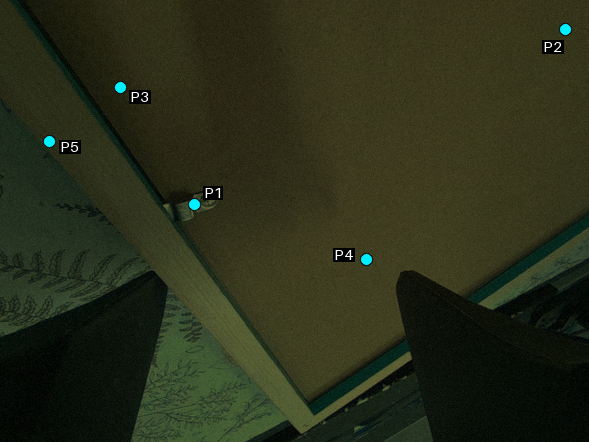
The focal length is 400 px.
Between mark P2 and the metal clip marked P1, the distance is 0.187 m.
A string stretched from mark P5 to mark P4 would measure 0.156 m.
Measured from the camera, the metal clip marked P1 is 0.141 m away.
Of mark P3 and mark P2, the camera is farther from mark P2.
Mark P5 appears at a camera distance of 0.097 m.
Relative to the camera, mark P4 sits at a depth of 0.210 m.
